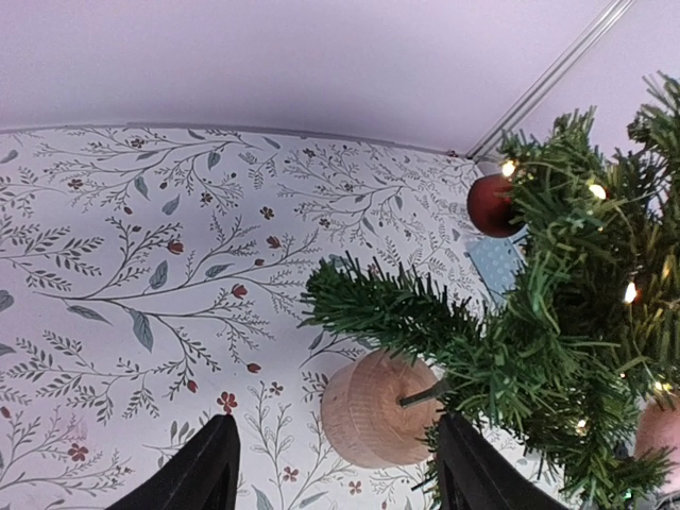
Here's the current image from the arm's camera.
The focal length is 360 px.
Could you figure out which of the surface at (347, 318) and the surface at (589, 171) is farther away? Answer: The surface at (347, 318)
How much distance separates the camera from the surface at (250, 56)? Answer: Roughly 39.6 centimeters
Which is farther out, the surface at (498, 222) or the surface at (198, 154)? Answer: The surface at (198, 154)
